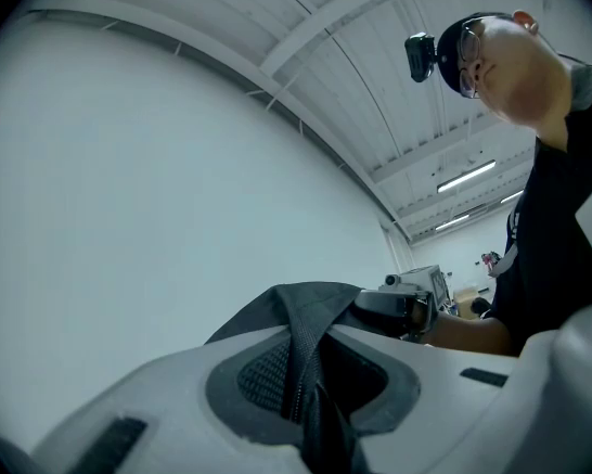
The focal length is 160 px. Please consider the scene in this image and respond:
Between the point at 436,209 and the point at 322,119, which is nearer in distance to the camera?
the point at 322,119

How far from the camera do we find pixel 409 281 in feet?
0.80

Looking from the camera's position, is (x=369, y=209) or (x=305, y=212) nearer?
(x=305, y=212)

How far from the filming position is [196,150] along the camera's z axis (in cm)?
49.0

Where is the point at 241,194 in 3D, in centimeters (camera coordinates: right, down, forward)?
(-19.5, -15.1, 56.3)

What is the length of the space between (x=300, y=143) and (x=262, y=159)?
613 mm

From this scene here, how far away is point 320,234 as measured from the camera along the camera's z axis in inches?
33.27

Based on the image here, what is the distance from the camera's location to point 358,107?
1.20m

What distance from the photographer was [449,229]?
350.1 cm

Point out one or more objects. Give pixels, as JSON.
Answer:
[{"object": "black webbing strap", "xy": [306, 393]}]

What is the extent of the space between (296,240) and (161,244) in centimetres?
47.6

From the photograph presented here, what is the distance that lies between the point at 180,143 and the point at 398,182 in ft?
9.01

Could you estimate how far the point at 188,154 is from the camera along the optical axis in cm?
46.0

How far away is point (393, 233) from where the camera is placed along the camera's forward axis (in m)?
3.17

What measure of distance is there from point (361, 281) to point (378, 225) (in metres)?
1.43

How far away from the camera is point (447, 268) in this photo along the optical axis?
3.43m

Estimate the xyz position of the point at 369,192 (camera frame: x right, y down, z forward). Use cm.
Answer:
(114.2, -71.3, 238.5)

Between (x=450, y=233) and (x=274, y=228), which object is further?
(x=450, y=233)
